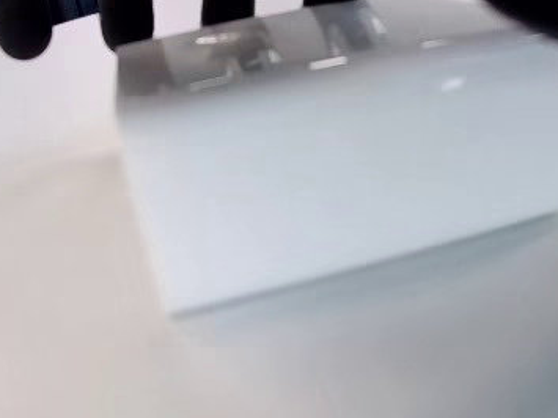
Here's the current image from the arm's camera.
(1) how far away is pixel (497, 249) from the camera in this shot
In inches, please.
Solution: about 4.7 inches
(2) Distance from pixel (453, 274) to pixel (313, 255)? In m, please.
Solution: about 0.025 meters
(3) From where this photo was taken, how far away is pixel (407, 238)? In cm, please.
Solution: about 11.7 centimeters
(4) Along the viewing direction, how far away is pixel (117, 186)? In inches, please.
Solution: about 6.7 inches
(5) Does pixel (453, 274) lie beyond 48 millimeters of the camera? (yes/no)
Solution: yes
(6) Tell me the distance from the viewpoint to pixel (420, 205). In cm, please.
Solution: about 11.5 centimeters
